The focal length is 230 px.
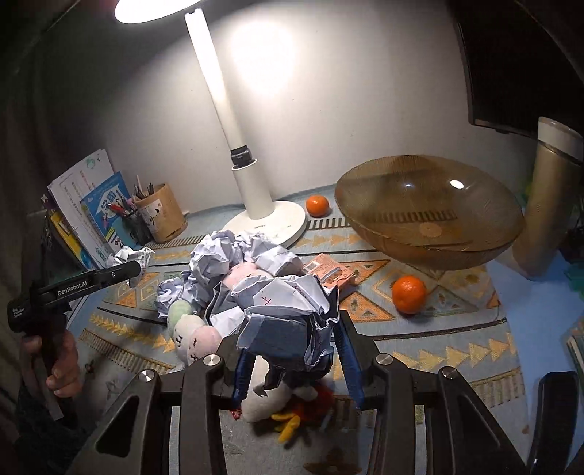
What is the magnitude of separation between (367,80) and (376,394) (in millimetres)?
406

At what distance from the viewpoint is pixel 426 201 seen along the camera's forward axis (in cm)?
33.6

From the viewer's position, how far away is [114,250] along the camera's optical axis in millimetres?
461

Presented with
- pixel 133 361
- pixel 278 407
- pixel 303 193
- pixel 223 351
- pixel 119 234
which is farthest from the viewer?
pixel 119 234

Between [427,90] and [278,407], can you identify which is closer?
[278,407]

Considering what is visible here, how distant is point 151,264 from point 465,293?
55.6 centimetres

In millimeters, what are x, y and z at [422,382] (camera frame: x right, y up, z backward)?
(48, -46, -65)

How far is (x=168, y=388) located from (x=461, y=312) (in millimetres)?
257

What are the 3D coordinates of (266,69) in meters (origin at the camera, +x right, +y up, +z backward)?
(-0.049, 0.325, -0.282)

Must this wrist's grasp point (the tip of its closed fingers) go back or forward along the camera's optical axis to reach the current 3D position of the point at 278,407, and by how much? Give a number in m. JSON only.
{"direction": "forward", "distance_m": 0.022}

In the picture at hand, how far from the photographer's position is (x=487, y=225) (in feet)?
0.773

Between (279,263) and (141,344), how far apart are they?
24.4cm

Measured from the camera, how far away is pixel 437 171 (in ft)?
1.066

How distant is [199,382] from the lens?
6.4 centimetres

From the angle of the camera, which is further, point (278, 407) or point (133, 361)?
point (133, 361)

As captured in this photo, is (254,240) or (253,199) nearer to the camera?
(254,240)

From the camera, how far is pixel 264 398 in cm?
15.0

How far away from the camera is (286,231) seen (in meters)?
0.347

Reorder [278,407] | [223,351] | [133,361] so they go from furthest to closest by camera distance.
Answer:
[133,361] → [278,407] → [223,351]

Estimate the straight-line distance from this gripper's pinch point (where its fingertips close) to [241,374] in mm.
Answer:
56

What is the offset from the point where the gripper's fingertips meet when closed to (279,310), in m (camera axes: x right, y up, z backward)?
(-0.007, 0.017, 0.046)

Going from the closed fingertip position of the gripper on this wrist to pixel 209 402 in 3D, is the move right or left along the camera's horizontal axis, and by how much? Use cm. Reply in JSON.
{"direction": "left", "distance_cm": 2.8}

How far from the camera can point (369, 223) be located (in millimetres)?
319

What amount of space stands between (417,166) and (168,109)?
20.40 inches

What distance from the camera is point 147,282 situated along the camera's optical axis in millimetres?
374

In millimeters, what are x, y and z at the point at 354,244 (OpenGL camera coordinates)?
(85, 21, -312)

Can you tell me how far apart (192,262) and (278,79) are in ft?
1.073
